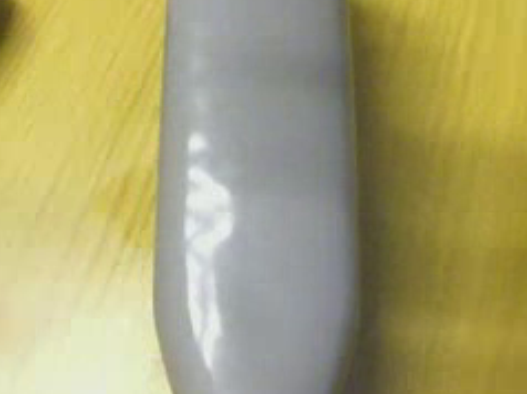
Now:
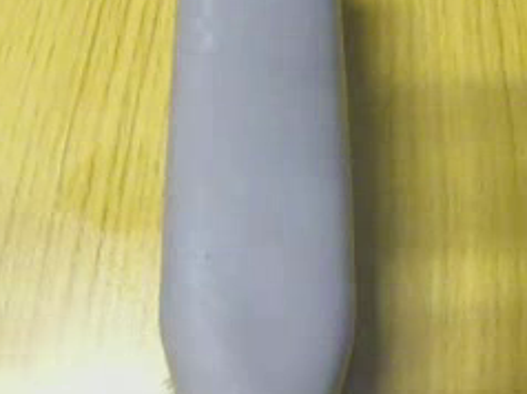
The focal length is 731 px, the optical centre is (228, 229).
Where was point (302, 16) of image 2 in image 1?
moved
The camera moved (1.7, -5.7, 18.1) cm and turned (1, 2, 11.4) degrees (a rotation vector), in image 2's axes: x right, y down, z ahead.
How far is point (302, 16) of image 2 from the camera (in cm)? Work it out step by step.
Match in image 1: it moved, so can't triangulate
Depth ≈ 11.9 cm
